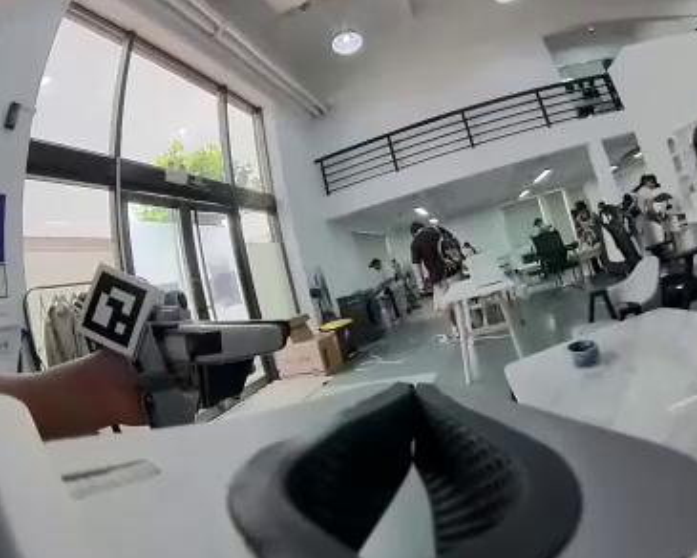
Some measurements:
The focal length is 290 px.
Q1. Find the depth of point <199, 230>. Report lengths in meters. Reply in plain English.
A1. From the viewpoint of this photo, point <199, 230> is 3.593m away.

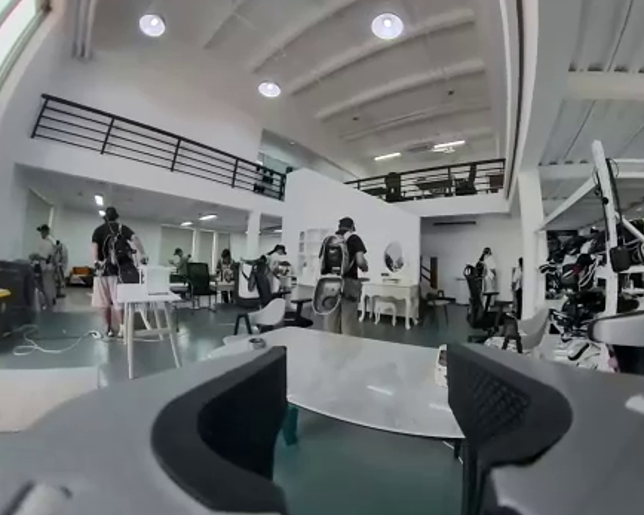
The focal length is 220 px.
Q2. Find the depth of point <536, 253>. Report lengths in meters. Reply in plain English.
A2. From the viewpoint of this photo, point <536, 253> is 1.967m away.

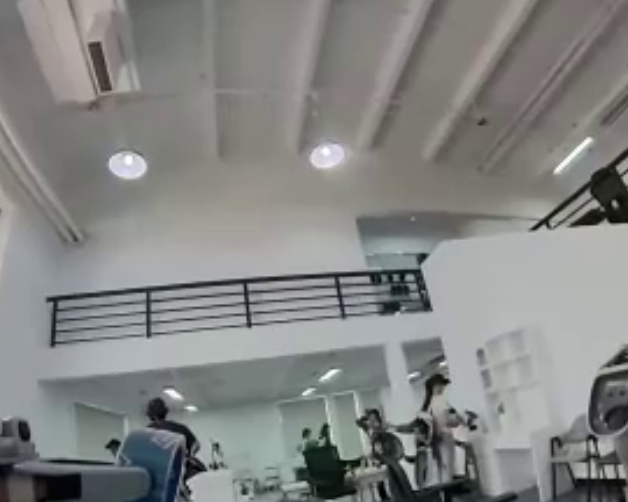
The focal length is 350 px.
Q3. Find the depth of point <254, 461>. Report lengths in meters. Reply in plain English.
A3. From the viewpoint of this photo, point <254, 461> is 6.993m away.

